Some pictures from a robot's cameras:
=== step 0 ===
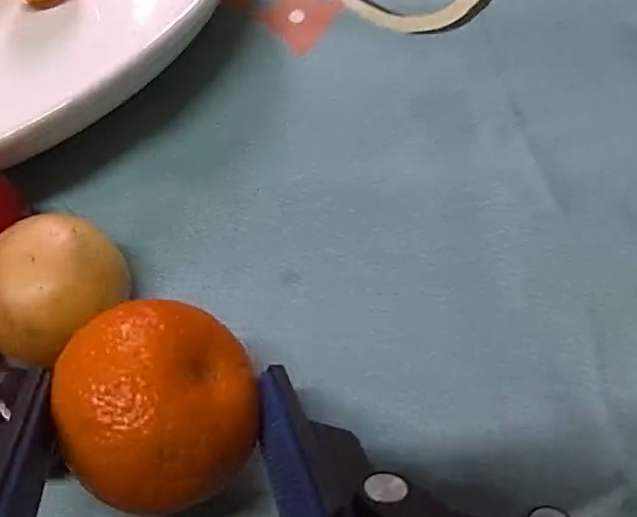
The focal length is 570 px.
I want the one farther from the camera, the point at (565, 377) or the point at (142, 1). The point at (142, 1) is further away.
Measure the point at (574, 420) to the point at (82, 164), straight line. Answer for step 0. roughly 0.184 meters
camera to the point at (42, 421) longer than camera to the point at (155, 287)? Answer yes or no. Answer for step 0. No
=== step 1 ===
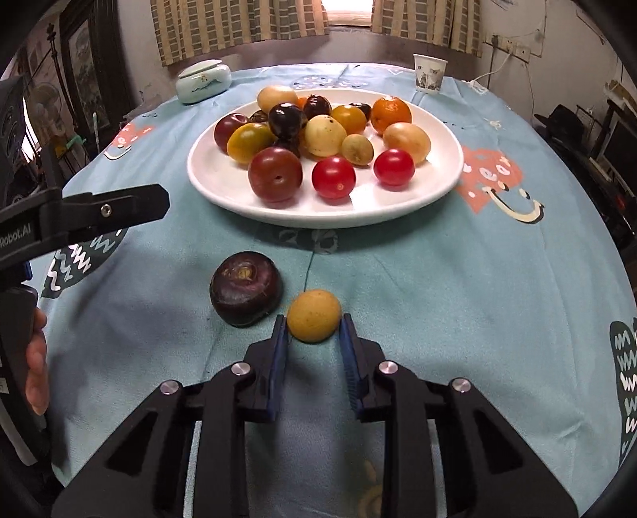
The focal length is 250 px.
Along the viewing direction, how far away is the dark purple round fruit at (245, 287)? It's 0.125 meters away.
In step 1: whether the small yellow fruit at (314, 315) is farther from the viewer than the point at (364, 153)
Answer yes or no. No
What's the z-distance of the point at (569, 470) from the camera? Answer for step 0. 0.127 meters or so.
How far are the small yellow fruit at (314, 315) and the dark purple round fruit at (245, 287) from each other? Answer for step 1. Roughly 0.039 meters.
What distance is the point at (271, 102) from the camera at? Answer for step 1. The point at (271, 102) sits about 0.210 meters away.
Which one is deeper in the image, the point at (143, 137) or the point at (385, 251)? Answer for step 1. That would be the point at (143, 137).
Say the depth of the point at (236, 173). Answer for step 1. 0.209 meters, roughly.
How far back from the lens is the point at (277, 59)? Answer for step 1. Approximately 0.868 meters.
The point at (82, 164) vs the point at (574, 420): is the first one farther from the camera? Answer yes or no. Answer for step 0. Yes
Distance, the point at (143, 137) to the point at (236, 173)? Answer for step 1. roughly 0.319 meters
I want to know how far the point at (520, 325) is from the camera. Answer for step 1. Somewhere near 0.113 meters.
